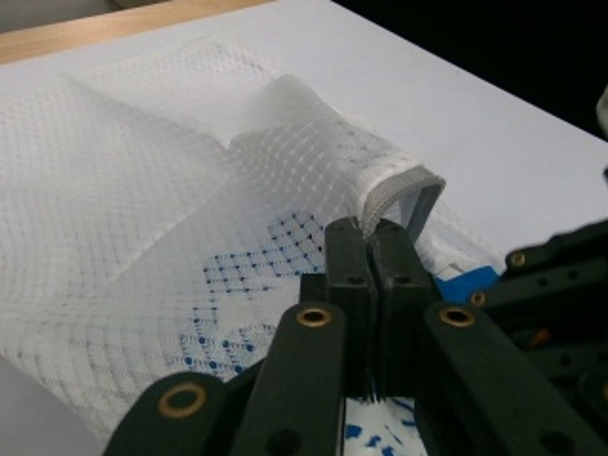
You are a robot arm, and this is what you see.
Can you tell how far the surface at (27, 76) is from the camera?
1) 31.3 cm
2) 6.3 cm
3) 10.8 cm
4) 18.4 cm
1)

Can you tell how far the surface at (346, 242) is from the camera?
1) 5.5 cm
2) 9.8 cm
2)

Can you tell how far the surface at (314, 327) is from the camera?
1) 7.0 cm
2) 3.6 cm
1)

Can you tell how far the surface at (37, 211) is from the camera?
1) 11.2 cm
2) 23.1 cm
2)

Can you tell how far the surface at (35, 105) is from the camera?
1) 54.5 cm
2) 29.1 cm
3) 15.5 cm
2)

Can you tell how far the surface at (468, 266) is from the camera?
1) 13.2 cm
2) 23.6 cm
2)

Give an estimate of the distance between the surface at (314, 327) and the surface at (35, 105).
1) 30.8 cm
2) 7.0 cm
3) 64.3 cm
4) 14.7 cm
1)

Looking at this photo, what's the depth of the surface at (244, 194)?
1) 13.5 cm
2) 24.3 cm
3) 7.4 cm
2)

